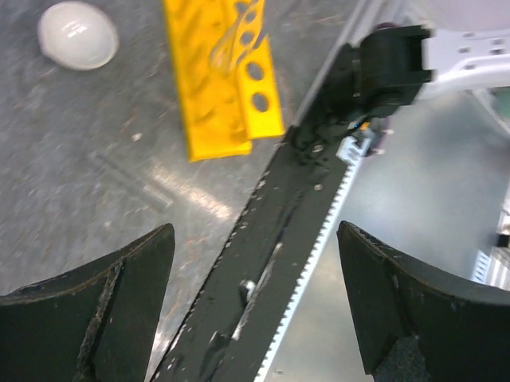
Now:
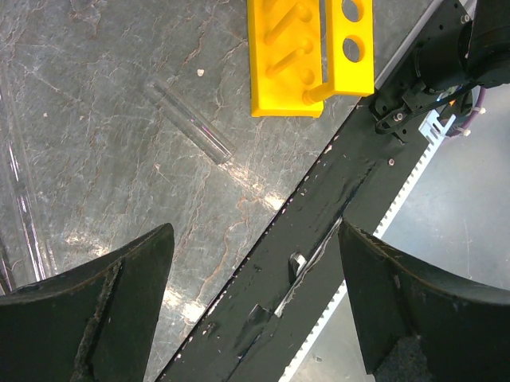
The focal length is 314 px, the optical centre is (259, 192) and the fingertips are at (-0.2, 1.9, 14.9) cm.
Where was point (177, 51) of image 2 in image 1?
[114, 122]
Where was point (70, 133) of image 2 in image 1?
[22, 207]
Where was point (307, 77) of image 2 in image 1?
[232, 123]
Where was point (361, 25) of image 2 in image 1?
[264, 82]
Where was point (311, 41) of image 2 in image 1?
[232, 93]
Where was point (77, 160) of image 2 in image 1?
[31, 230]
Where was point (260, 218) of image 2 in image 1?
[207, 254]
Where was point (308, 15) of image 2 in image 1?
[226, 73]
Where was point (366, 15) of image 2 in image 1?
[267, 74]
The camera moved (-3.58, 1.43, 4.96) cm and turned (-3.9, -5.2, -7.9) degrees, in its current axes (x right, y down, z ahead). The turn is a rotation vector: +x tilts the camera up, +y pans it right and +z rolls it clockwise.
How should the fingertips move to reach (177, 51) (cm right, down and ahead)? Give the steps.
Match in image 1: (114, 122)
Lens distortion: small
Without the rotation = (114, 122) rotated by (3.9, 5.2, 7.9) degrees = (157, 85)
Parallax in y = 85 - 51 = 34 px
Pixels from centre = 85 - 192 = -107 px
Depth = (focal length * move down - pixels from centre * move ahead) / parallax = (314 * 1.43 - (-107) * 4.96) / 34 = (449.02 - (-530.72)) / 34 = 979.74 / 34 = 28.8 cm
Right of the camera: about -7.6 cm
Down from the camera: about -13.1 cm
Offset = (right, down, depth) - fingertips = (-7.6, -13.1, 28.8) - (-0.2, 1.9, 14.9) = (-7.4, -15.0, 13.9) cm
If I closed now, would that point be between the fingertips? no
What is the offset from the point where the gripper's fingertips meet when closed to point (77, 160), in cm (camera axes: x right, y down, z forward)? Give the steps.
Match in image 1: (31, 230)
Lens distortion: small
Without the rotation = (31, 230) rotated by (3.9, 5.2, 7.9) degrees = (71, 179)
Parallax in y = 179 - 160 = 19 px
Pixels from centre = 179 - 192 = -13 px
Depth = (focal length * move down - pixels from centre * move ahead) / parallax = (314 * 1.43 - (-13) * 4.96) / 19 = (449.02 - (-64.48)) / 19 = 513.5 / 19 = 27.0 cm
Right of the camera: about -15.9 cm
Down from the camera: about -2.7 cm
Offset = (right, down, depth) - fingertips = (-15.9, -2.7, 27.0) - (-0.2, 1.9, 14.9) = (-15.7, -4.6, 12.1) cm
If I closed now, would that point be between the fingertips? no
